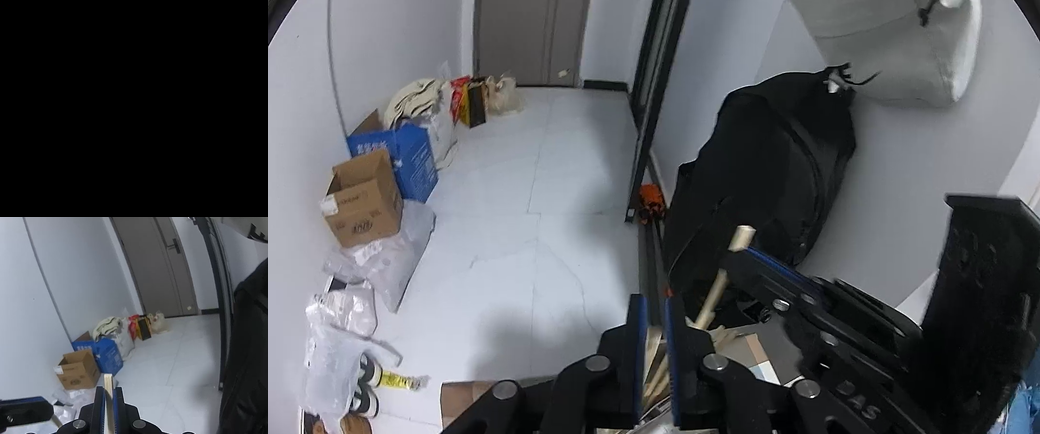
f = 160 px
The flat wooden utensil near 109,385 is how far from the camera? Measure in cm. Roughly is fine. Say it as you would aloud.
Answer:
twelve centimetres
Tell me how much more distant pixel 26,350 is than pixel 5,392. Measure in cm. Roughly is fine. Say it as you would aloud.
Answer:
twenty centimetres
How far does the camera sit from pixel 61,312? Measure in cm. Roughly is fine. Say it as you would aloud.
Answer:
one hundred twenty-four centimetres
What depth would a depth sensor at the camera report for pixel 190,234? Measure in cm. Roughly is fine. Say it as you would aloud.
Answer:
one hundred eighty centimetres
